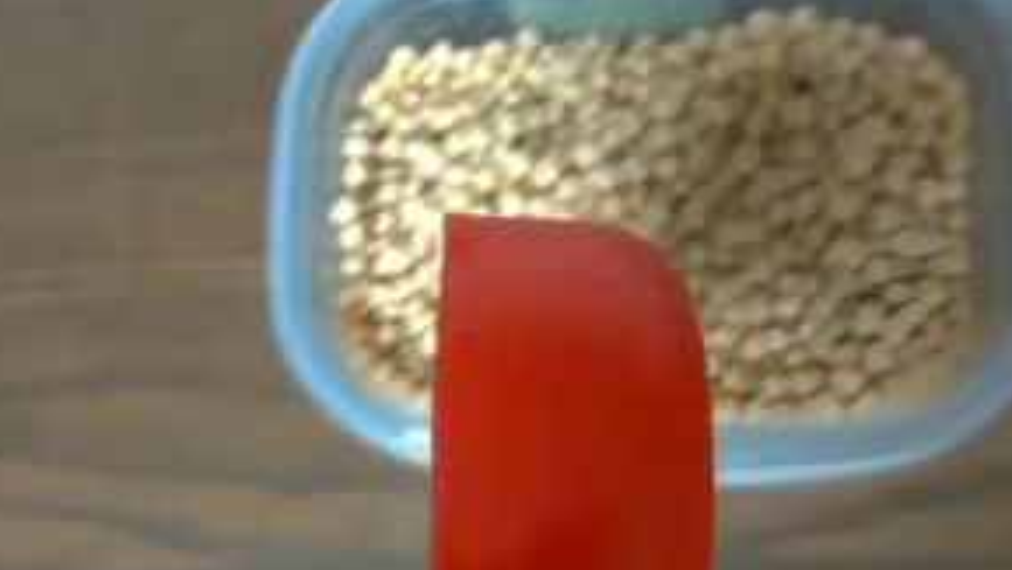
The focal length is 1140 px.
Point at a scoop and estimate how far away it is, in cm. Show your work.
Location: (558, 505)
Endpoints: (430, 490), (710, 497)
Apparent size = √((710 - 430)² + (497 - 490)²) = 280 px
Real size ≈ 2.7 cm
Distance = focal length · real size / apparent size = 1140 · 2.7 / 280 = 11.0 cm
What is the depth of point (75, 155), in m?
0.345
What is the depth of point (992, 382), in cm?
21.9
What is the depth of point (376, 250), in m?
0.259
